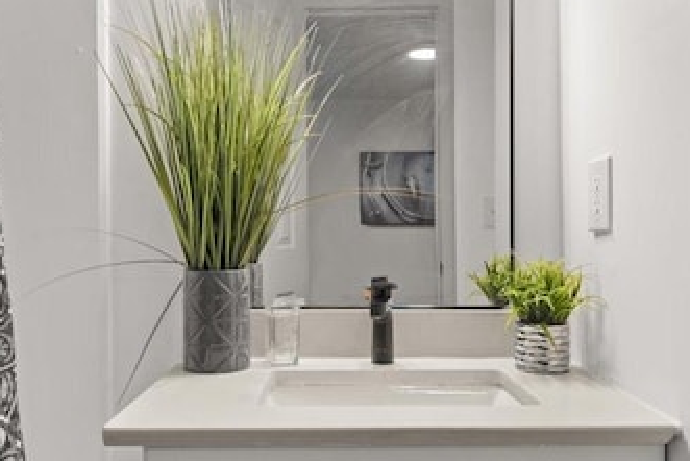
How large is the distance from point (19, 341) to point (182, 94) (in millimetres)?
597

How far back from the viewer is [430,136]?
5.61 feet

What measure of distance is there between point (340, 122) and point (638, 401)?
810 millimetres

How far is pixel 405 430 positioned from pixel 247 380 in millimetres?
428

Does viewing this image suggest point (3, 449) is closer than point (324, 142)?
Yes

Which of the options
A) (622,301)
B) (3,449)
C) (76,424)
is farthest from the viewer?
(76,424)

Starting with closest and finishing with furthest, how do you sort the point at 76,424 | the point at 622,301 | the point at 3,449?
the point at 3,449 < the point at 622,301 < the point at 76,424

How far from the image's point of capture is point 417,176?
1.70 m

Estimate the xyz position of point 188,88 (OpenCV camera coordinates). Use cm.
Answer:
(-28, -25, 147)

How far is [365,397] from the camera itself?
1498 mm

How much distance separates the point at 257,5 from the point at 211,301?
63cm

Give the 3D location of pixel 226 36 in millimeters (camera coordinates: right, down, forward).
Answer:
(-231, -375, 1602)

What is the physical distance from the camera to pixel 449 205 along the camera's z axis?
1711mm

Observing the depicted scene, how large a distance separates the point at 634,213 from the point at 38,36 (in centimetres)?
115

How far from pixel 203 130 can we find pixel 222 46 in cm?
16

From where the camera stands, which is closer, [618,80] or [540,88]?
[618,80]

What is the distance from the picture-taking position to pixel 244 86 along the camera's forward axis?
4.86ft

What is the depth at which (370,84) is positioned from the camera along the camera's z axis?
1.70 meters

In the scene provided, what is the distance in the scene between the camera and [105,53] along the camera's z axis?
5.41ft

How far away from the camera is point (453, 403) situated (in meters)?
1.47

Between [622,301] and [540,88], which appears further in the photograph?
[540,88]

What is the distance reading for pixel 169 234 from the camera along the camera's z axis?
1.68 meters

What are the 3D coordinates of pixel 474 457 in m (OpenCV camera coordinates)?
(0.17, 0.31, 1.10)
